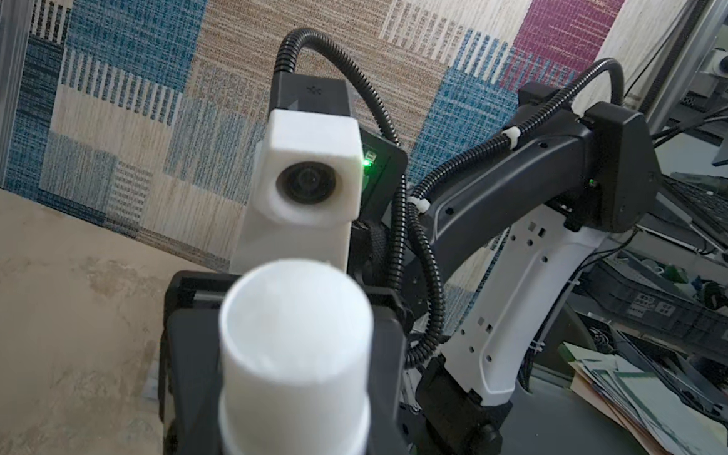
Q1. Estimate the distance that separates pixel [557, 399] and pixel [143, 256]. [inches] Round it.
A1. 29 in.

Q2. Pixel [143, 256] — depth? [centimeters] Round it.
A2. 65 cm.

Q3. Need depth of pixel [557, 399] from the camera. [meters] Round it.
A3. 0.86 m.

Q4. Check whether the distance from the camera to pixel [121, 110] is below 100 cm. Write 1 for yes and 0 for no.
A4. 1

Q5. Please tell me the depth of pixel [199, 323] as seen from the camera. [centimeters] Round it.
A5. 15 cm.

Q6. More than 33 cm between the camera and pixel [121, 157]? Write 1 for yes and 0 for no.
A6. 1

